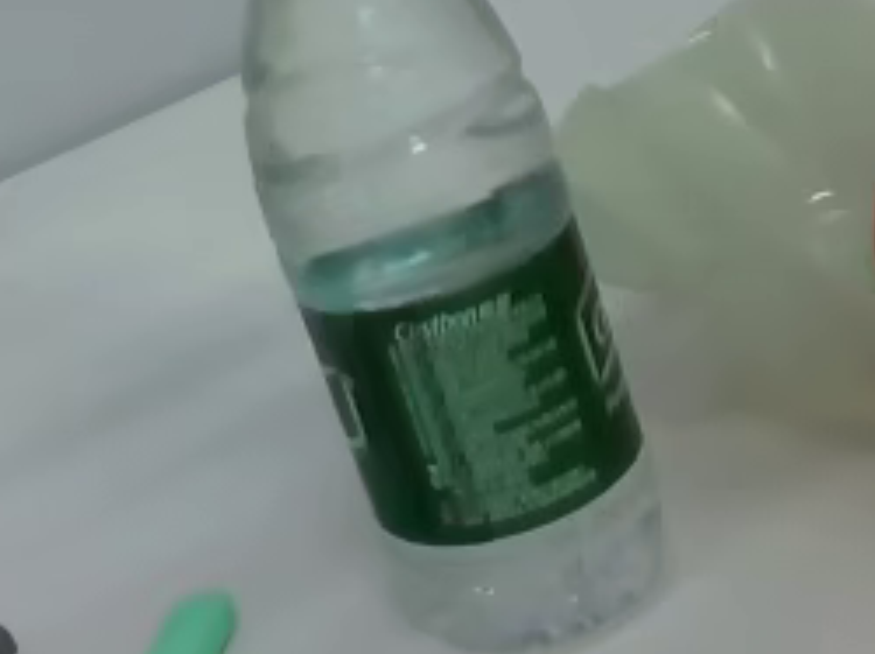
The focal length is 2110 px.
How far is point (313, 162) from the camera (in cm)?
40.0
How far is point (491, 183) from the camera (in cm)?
40.0
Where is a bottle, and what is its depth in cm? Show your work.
Location: (404, 141)
Edge pixels: (282, 259), (558, 167)
Apparent size = sqrt((558 - 282)^2 + (259 - 167)^2) = 291 px
Real size ≈ 5.7 cm
Depth = focal length * real size / apparent size = 2110 * 5.7 / 291 = 41.3 cm
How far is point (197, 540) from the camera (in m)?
0.525
